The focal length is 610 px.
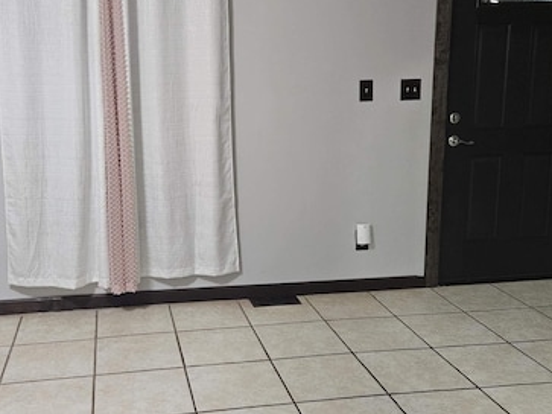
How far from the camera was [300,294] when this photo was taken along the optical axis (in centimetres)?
374

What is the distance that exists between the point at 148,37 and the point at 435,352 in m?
2.14

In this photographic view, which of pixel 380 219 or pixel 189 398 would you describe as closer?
pixel 189 398

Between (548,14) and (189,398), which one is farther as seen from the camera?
(548,14)

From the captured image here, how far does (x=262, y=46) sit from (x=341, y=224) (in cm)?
115

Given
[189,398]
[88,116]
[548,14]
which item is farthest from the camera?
[548,14]

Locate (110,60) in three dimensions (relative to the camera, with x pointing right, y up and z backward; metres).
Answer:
(-0.86, 0.76, -3.10)

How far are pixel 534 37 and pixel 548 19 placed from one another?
127mm

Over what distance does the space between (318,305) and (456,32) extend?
177cm

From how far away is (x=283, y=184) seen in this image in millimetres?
3599

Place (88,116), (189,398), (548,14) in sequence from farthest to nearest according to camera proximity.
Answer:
(548,14) → (88,116) → (189,398)

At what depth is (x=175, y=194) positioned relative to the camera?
11.1 ft

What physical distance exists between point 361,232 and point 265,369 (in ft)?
4.05

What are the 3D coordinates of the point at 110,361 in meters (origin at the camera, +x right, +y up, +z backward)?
(-0.78, -0.72, -2.83)

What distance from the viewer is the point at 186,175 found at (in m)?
3.38

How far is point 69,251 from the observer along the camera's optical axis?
3264 mm

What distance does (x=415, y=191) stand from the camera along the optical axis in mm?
3809

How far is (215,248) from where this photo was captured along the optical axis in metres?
3.49

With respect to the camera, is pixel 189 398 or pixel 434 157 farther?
pixel 434 157

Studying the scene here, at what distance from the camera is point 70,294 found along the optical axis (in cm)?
340

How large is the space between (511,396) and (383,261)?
1320mm

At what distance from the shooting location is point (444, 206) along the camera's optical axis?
12.7 ft

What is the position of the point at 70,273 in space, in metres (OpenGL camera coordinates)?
(-1.13, -0.36, -3.29)
